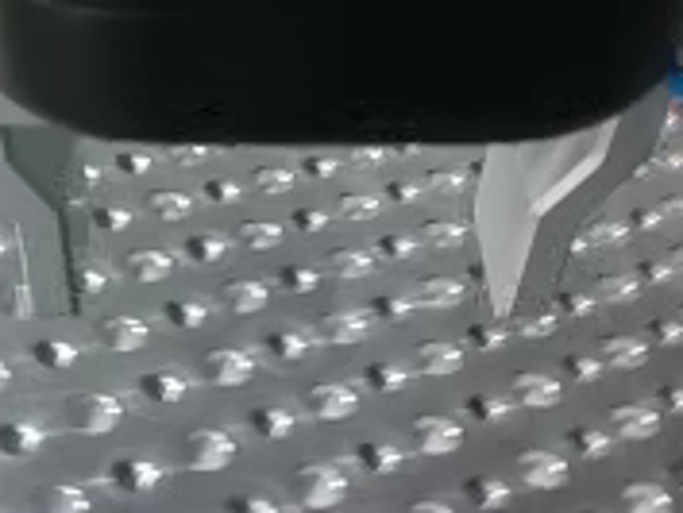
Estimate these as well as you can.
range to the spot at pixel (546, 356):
24cm
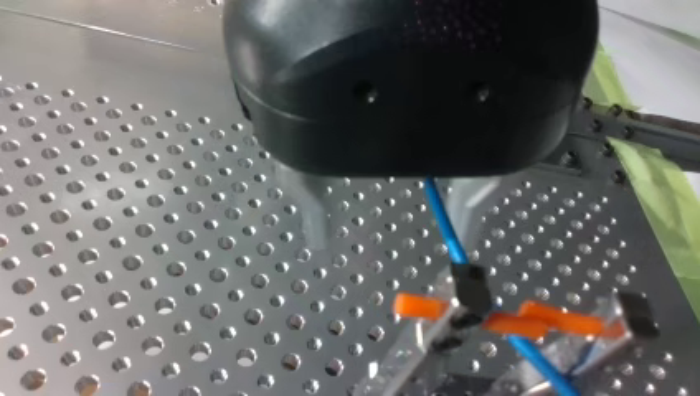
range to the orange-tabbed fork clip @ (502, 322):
7cm
